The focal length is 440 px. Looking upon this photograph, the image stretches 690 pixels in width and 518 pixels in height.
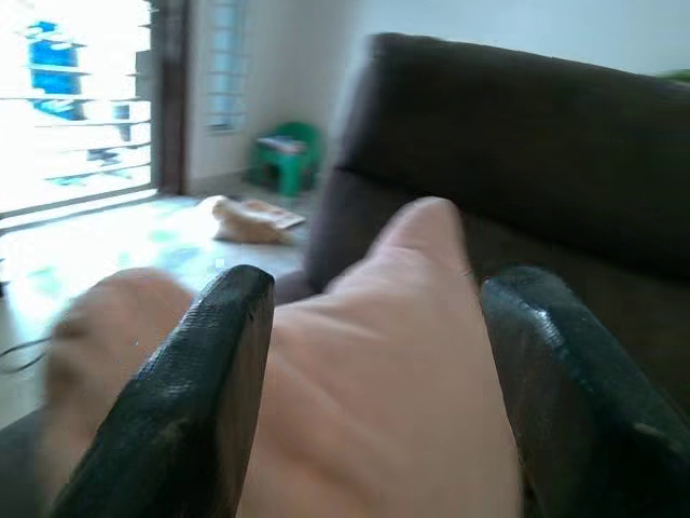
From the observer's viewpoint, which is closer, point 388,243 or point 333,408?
point 333,408

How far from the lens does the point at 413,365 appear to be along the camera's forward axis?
0.253 meters

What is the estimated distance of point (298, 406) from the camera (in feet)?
0.559

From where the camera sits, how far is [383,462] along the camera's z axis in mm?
192

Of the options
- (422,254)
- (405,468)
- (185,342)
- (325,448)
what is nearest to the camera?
(185,342)

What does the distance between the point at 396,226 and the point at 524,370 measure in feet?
1.126

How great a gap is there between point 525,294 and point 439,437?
179 mm

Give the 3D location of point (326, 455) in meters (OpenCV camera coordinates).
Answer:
(-0.009, 0.077, 0.170)

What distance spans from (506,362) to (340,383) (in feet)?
0.398

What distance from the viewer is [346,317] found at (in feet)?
0.830

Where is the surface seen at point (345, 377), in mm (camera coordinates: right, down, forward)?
(-2, 56, 206)

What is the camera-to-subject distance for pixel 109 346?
0.476ft

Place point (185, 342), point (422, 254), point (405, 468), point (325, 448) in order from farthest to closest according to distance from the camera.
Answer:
point (422, 254)
point (405, 468)
point (325, 448)
point (185, 342)

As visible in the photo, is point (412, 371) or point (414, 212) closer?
point (412, 371)

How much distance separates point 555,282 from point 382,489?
13.9 centimetres

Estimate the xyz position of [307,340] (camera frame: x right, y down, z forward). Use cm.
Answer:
(-2.1, 4.0, 21.3)

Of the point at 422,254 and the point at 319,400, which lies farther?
the point at 422,254

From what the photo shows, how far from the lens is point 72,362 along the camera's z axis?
0.476 ft

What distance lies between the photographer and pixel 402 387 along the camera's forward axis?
233mm

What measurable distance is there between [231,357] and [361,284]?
0.802 feet

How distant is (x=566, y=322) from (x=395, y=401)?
164 mm

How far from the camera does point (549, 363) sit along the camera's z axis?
6.8 cm

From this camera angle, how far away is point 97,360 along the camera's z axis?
14.4cm
